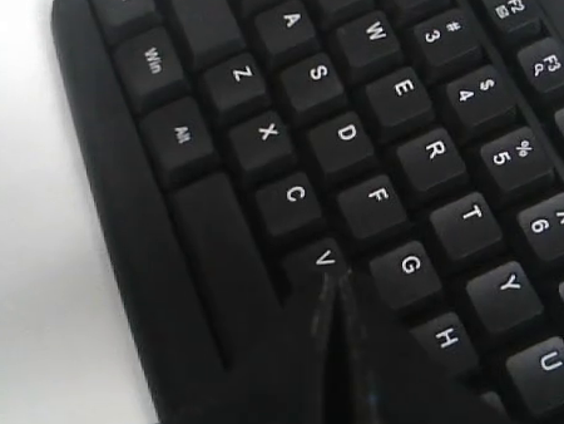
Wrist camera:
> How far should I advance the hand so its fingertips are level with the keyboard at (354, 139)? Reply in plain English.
Along the gripper's pointing direction, the keyboard at (354, 139) lies ahead of the fingertips by 0.054m.
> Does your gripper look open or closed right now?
It looks closed
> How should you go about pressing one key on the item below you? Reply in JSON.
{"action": "press", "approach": "straight down onto the middle of the key", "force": "light", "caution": "avoid touching neighbouring keys"}
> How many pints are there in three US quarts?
Three US quarts is six US pints.
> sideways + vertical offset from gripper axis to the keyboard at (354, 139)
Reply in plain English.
Relative to where the gripper currently aims, the keyboard at (354, 139) lies 0.006m right and 0.026m up.
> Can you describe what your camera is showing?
A black computer keyboard with white lettering lies at an angle on a pale surface, with a dark, blurry gripper reaching in from the bottom edge.
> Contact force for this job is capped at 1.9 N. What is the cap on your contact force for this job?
1.9 N
